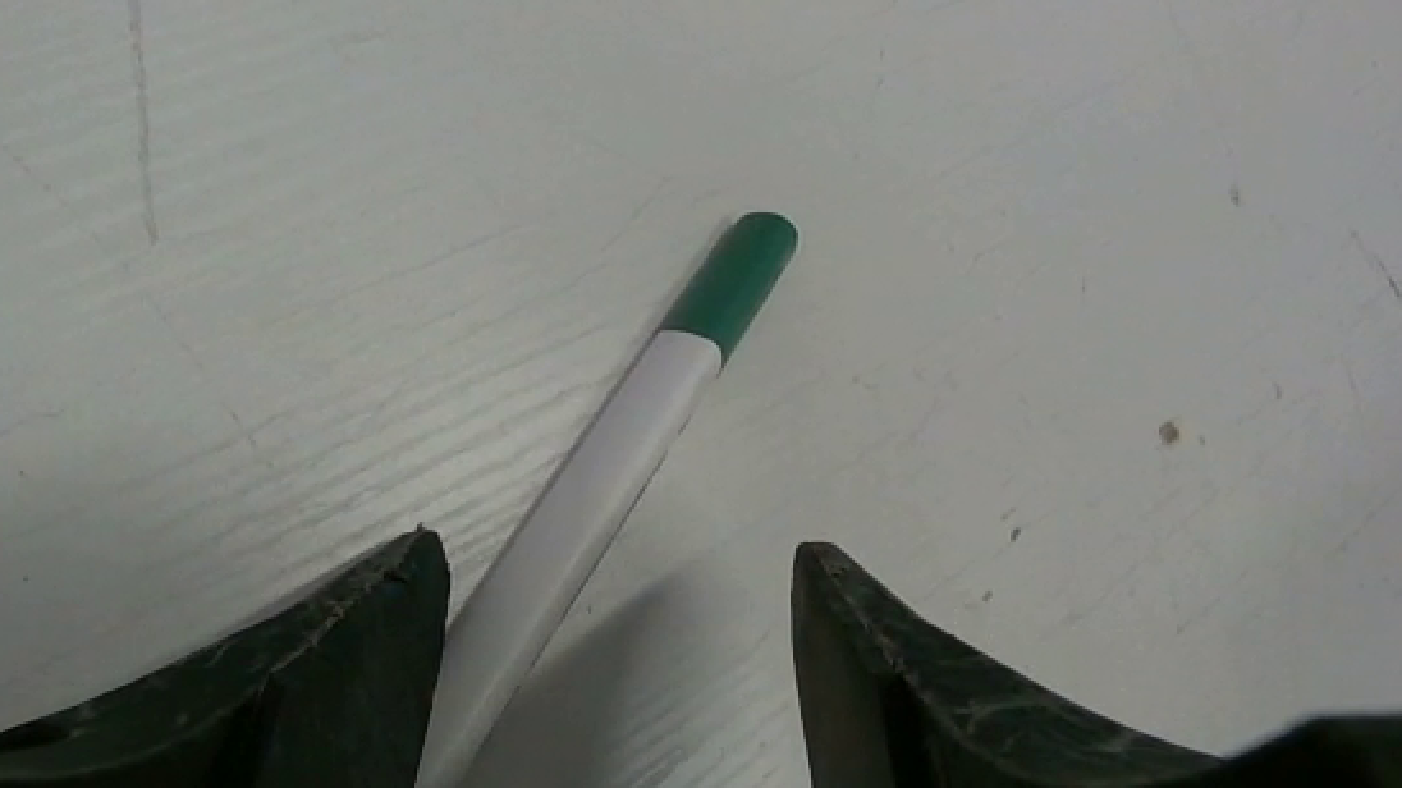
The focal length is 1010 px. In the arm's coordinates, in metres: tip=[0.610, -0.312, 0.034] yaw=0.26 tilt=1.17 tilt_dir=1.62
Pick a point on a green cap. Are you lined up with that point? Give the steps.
Green cap: pixel (727, 292)
Where the gripper would land if it went straight down: (576, 572)
Gap right in the image ≈ 0.023 m
Gap up in the image ≈ 0.049 m
Image right, in the arm's axes = (cos(yaw), sin(yaw)) = (cos(0.26), sin(0.26)) = (0.966, 0.257)
Image up, in the arm's axes = (-sin(yaw), cos(yaw)) = (-0.257, 0.966)
Move = gap right * image right + gap up * image up = 0.023 * (0.966, 0.257) + 0.049 * (-0.257, 0.966) = (0.010, 0.053) m
Goal = tip + move = (0.610, -0.312) + (0.010, 0.053) = (0.620, -0.259) m
Length of the move = sqrt(0.010^2 + 0.053^2) = 0.054 m
Lined up (within 0.02 m)? 0.054 >= 0.02, so no
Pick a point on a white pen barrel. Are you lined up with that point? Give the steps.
White pen barrel: pixel (500, 633)
Where the gripper would land if it went straight down: (576, 572)
Gap right in the image ≈ -0.012 m
Gap up in the image ≈ -0.010 m
Image right, in the arm's axes = (cos(yaw), sin(yaw)) = (cos(0.26), sin(0.26)) = (0.966, 0.257)
Image up, in the arm's axes = (-sin(yaw), cos(yaw)) = (-0.257, 0.966)
Move = gap right * image right + gap up * image up = -0.012 * (0.966, 0.257) + (-0.010) * (-0.257, 0.966) = (-0.009, -0.013) m
Goal = tip + move = (0.610, -0.312) + (-0.009, -0.013) = (0.601, -0.325) m
Length of the move = sqrt((-0.009)^2 + (-0.013)^2) = 0.016 m
Lined up (within 0.02 m)? 0.016 < 0.02, so yes
